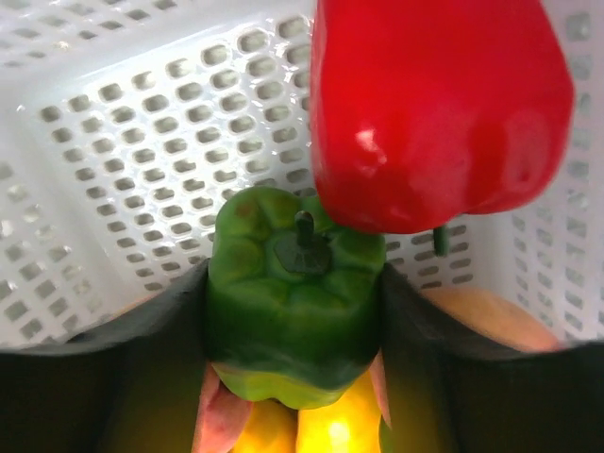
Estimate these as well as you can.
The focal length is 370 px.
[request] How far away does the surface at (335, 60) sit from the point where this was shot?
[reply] 9 cm
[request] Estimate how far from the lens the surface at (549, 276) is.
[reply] 15 cm
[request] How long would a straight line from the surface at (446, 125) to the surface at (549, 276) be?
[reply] 10 cm
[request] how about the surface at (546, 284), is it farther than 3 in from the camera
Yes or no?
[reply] Yes
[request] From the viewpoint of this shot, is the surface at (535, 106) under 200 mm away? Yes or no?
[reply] Yes
